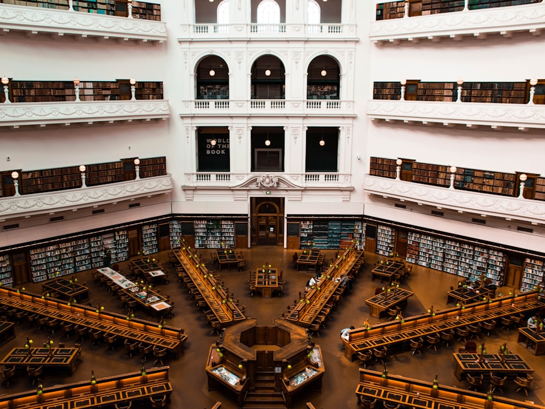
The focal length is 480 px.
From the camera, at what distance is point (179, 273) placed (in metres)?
22.9

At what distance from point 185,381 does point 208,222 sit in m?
12.5

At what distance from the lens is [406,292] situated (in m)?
21.1

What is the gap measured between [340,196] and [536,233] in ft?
32.2

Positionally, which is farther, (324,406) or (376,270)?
(376,270)

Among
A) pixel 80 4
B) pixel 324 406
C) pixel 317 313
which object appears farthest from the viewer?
pixel 80 4

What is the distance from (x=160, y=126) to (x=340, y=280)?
12.7m

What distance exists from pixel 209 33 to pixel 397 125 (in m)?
11.0

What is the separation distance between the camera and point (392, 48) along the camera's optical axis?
82.4 feet

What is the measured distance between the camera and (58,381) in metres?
15.8

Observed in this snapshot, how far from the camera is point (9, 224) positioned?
71.7 feet

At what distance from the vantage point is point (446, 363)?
1716cm

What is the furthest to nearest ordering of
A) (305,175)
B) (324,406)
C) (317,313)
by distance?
(305,175), (317,313), (324,406)

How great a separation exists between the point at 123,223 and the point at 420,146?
15.9 metres

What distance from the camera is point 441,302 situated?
21.8 meters

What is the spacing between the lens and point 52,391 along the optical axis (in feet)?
45.7

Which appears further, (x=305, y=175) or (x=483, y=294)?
(x=305, y=175)

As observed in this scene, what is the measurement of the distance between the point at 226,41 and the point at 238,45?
669 mm

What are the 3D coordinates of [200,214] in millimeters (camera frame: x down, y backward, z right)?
(577, -27319, -4090)

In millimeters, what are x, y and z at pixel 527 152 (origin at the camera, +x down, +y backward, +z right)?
(-2267, -21321, 11217)

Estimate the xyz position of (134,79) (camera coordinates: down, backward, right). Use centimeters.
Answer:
(-633, -2450, -702)

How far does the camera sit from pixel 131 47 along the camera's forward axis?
2469 cm

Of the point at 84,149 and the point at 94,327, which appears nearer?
the point at 94,327
